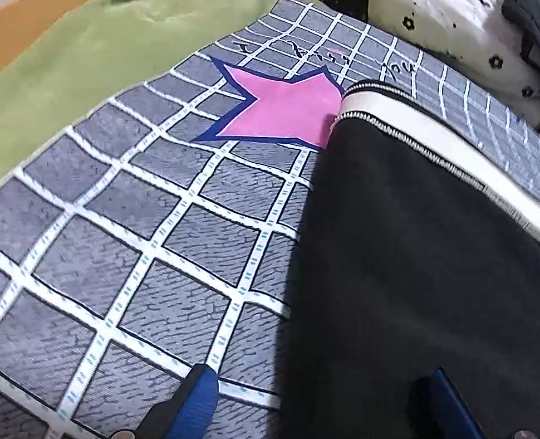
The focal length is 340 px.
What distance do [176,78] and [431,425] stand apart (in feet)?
0.864

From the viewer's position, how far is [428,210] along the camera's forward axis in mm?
173

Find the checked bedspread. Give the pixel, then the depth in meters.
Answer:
(108, 255), 0.127 meters

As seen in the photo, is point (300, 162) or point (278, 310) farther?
point (300, 162)

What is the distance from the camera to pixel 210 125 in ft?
0.699

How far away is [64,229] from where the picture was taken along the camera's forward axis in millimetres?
127

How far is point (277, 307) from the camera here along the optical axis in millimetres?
136

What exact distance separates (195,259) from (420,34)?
59.0cm

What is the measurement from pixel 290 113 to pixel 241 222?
121 millimetres

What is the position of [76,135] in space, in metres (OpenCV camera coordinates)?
(-0.106, -0.050, 0.163)

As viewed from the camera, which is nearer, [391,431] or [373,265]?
[391,431]

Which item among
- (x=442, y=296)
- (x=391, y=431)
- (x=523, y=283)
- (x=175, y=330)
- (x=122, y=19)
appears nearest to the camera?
(x=391, y=431)

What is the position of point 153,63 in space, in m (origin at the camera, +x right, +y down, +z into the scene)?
(-0.099, -0.131, 0.253)

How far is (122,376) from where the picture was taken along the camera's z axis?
97 mm

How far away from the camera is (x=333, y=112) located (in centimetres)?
26.8

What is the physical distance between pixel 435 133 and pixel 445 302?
0.425ft

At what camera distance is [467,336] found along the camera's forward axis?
0.419ft

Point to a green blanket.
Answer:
[24,77]

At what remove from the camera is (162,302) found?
4.81 inches
